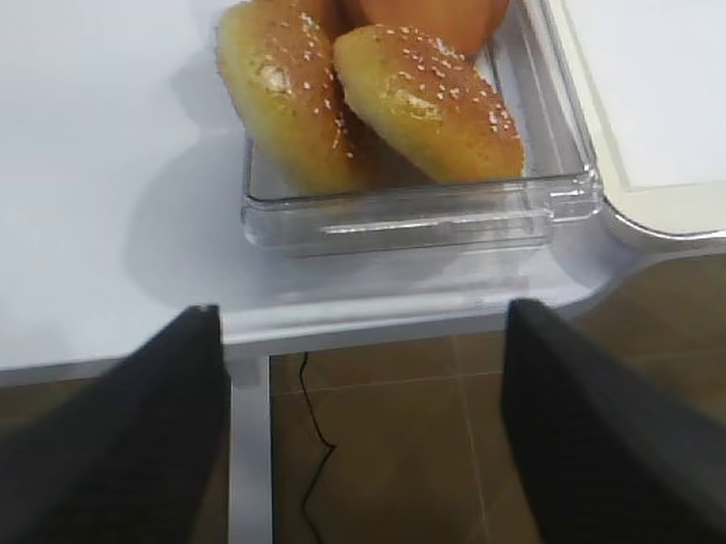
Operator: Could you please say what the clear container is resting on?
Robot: On the white table
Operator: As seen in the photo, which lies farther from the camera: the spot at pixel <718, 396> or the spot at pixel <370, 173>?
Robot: The spot at pixel <718, 396>
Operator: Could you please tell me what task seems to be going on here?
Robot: A gripper seems to be getting ready to pick up or place an item at a clear container on a table.
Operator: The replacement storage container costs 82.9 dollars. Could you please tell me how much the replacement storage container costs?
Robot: 82.9 dollars
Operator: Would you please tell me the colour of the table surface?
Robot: The table surface is white.
